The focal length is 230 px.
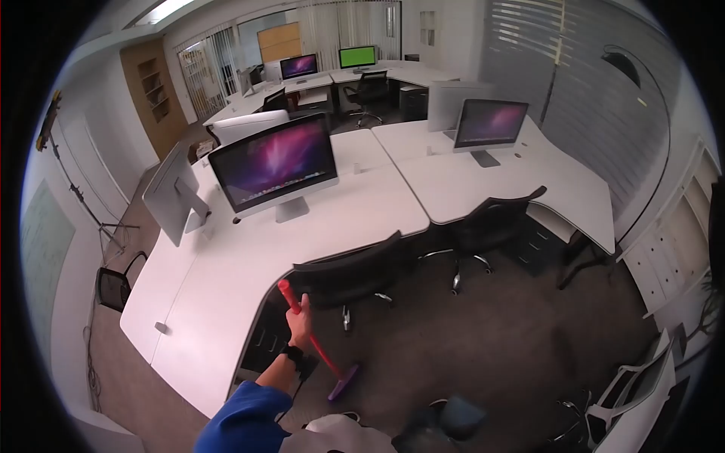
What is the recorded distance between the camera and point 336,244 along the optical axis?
98.5 centimetres

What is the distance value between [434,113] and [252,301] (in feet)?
4.579

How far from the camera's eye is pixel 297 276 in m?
1.031

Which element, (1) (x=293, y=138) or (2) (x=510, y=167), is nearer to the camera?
(1) (x=293, y=138)

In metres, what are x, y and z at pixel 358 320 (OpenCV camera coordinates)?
(-0.104, 0.563, 1.474)

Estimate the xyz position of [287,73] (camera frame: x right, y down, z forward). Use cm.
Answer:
(-130.4, -243.2, 269.2)

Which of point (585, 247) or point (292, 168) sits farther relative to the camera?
point (585, 247)

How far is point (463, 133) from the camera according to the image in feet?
3.611

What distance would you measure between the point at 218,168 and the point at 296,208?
439mm

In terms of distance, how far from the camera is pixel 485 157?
129.9cm

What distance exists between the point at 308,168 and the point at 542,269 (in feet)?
5.583

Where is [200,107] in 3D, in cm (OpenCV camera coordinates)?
(-482.6, -356.9, 436.6)

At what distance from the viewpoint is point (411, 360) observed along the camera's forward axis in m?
1.330

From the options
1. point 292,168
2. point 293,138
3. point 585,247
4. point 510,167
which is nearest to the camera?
point 293,138

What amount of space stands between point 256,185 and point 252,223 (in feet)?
0.733

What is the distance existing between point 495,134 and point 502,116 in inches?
4.70

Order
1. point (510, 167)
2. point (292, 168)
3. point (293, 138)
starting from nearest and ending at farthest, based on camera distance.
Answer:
point (293, 138) → point (292, 168) → point (510, 167)

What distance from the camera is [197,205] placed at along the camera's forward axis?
3.482 feet

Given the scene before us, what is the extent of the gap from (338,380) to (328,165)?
1.079m

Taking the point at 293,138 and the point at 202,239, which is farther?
the point at 202,239

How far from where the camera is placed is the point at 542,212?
1.159 metres

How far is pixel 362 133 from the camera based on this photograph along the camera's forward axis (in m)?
1.455

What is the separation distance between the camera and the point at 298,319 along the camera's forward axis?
513 mm
